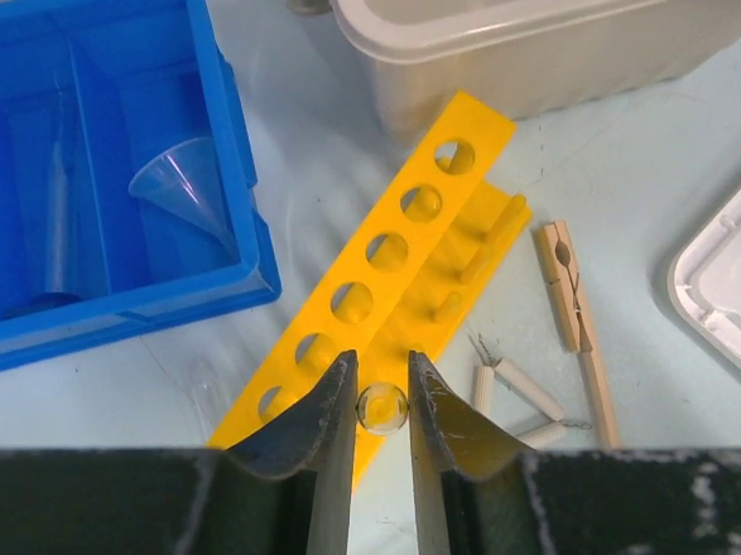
L/R of the white lid at pixel (729, 283) w.r.t. gripper = right
